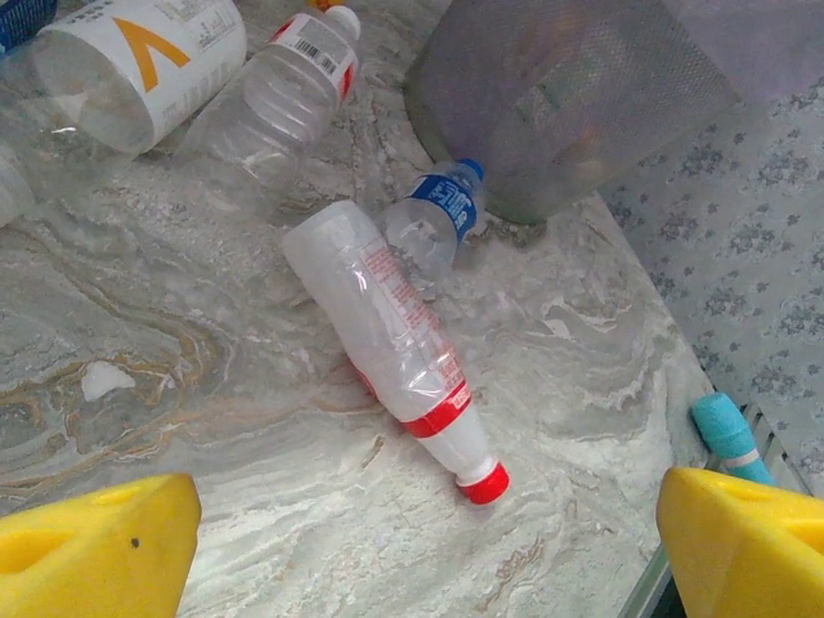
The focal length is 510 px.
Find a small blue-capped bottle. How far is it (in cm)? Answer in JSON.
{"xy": [430, 222], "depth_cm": 34.5}
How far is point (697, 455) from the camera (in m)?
0.523
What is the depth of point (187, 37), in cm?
26.6
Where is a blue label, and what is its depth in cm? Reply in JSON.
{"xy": [439, 189], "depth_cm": 35.7}
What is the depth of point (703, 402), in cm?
53.5
